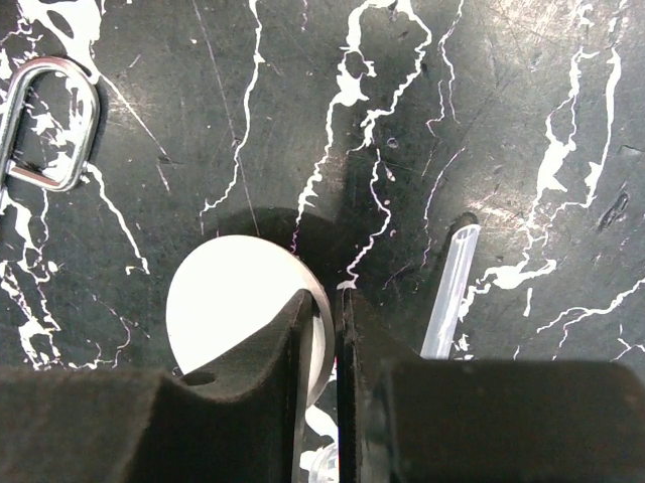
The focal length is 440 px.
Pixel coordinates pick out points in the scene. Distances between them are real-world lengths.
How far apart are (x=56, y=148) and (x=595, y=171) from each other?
0.590 feet

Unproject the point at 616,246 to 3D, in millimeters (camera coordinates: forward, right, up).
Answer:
(132, 93, -1)

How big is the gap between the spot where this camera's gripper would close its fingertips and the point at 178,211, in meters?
0.061

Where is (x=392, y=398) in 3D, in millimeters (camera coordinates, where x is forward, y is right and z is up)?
(38, 6, -14)

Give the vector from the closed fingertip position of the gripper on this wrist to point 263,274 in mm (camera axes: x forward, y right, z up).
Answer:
(6, -22, 7)

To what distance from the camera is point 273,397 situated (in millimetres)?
70

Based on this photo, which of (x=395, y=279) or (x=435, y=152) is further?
(x=395, y=279)

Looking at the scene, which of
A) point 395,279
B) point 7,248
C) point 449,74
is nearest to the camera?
point 449,74

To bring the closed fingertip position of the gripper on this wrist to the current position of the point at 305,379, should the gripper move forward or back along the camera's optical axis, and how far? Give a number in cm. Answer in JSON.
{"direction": "back", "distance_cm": 2.4}

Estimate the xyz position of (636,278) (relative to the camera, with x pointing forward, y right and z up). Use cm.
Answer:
(13.5, 10.2, -1.2)

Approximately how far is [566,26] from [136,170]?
142 mm

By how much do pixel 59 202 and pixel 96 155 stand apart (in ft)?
0.091

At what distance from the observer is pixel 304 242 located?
155 mm

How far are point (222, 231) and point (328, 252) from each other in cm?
3.9

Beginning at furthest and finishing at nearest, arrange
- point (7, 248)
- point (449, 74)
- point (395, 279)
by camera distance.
point (7, 248), point (395, 279), point (449, 74)

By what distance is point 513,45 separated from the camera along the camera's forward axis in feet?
0.382

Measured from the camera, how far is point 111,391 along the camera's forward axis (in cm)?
3.4

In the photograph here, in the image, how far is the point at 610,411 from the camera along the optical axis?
0.031 m

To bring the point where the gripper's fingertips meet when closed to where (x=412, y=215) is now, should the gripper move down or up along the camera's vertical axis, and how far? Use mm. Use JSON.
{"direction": "up", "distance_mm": 27}

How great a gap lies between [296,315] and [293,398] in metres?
0.023

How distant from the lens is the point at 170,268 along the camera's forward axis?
17.2cm

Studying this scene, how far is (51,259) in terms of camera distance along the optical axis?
0.601 feet

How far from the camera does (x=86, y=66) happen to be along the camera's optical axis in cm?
14.6

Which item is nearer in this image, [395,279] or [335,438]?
[395,279]

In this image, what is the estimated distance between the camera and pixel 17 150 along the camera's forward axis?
165 millimetres

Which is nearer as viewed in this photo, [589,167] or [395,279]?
[589,167]

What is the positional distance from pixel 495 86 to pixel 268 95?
6.7 centimetres
